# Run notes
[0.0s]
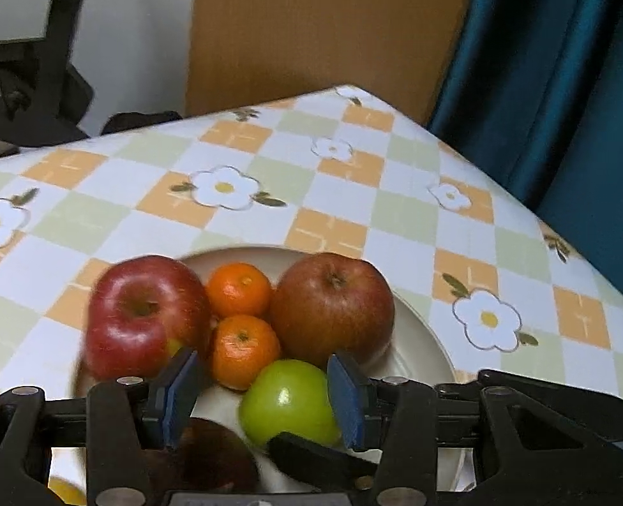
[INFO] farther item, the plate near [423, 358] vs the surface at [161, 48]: the surface at [161, 48]
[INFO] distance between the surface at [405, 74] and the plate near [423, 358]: 407 millimetres
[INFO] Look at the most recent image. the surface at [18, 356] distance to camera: 220 millimetres
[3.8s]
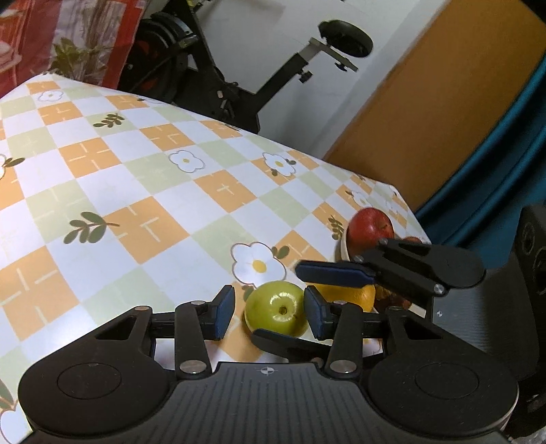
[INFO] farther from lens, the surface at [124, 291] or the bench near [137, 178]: the bench near [137, 178]
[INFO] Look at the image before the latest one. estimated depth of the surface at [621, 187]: 404 millimetres
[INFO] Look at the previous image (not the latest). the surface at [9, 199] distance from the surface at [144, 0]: 860 millimetres
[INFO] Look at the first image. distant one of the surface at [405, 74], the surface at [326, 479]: the surface at [405, 74]
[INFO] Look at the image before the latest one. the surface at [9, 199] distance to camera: 303 millimetres
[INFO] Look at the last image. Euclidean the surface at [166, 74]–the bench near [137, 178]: 911 millimetres
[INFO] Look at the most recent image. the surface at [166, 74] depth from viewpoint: 846 millimetres
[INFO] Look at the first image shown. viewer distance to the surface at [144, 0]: 947 millimetres
